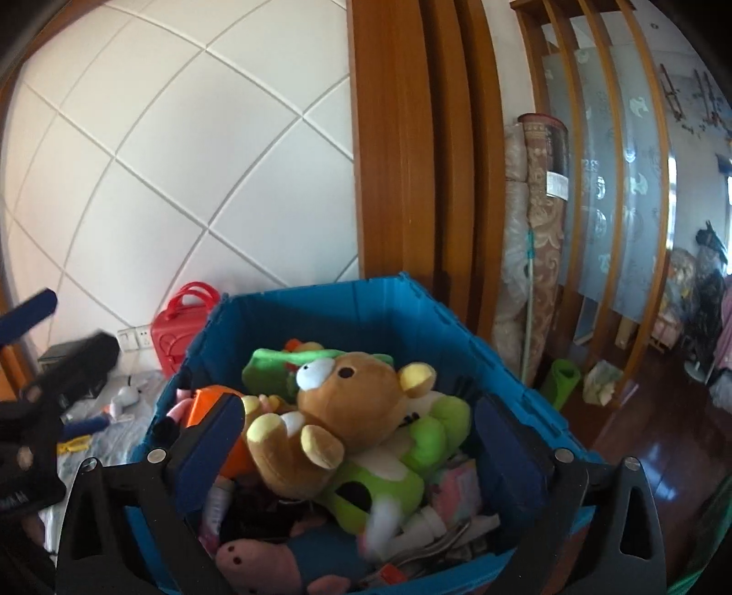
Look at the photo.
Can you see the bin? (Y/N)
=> Y.
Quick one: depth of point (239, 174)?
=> 66.6 cm.
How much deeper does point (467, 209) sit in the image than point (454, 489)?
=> 48.3 cm.
